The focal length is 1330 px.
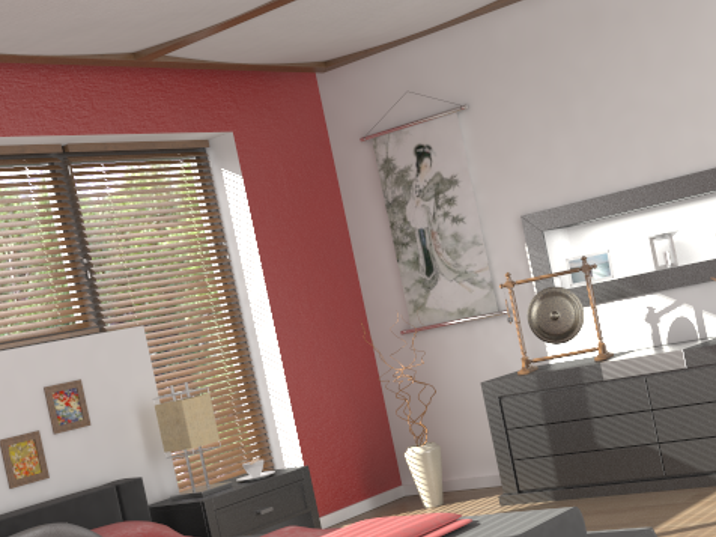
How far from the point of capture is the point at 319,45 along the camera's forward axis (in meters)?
6.37

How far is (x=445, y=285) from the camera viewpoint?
23.4ft

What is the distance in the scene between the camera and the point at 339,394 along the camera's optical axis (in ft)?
23.5

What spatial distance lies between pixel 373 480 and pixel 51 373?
7.61ft

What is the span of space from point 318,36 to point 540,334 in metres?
1.76

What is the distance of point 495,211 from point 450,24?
0.97 metres

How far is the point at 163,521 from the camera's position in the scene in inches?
221

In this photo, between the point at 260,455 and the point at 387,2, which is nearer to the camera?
the point at 387,2

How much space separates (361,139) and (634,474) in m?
2.46

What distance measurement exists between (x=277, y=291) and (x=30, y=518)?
7.25 ft

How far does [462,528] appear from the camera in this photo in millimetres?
4188

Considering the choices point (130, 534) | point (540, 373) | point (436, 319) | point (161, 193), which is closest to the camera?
point (130, 534)

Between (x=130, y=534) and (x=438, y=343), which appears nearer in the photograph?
(x=130, y=534)

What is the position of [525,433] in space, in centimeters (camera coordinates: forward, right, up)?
(631, 80, -79)

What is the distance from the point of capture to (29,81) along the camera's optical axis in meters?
5.89

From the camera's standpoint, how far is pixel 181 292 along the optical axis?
6644 mm

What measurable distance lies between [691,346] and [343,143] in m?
2.45

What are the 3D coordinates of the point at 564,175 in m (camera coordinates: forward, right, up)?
(6.70, 1.03, 0.46)

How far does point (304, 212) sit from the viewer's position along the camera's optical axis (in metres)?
7.23

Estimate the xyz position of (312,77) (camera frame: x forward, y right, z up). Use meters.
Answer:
(7.52, -0.26, 1.06)

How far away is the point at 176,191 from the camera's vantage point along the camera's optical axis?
6833 millimetres

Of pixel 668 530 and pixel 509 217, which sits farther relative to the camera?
pixel 509 217

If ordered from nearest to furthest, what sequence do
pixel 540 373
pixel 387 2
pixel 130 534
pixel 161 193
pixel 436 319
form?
1. pixel 130 534
2. pixel 387 2
3. pixel 540 373
4. pixel 161 193
5. pixel 436 319
